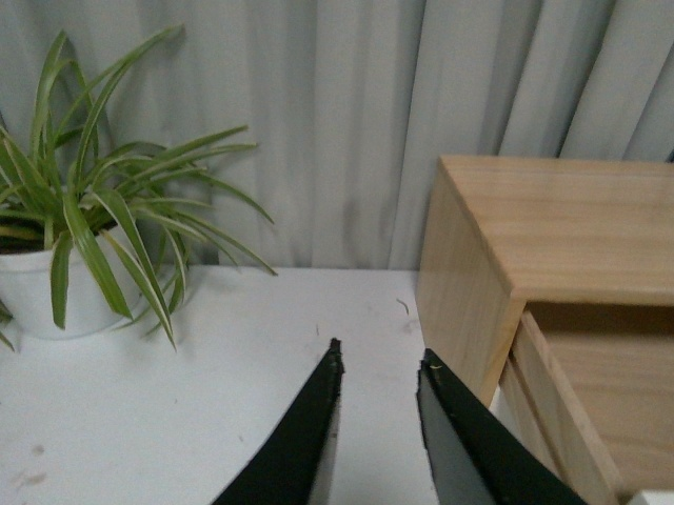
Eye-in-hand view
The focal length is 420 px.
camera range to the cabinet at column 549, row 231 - 32.8 centimetres.
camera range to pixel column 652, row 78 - 45.8 centimetres.
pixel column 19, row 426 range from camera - 40.0 centimetres.
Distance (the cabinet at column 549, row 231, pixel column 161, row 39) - 45.6 centimetres.
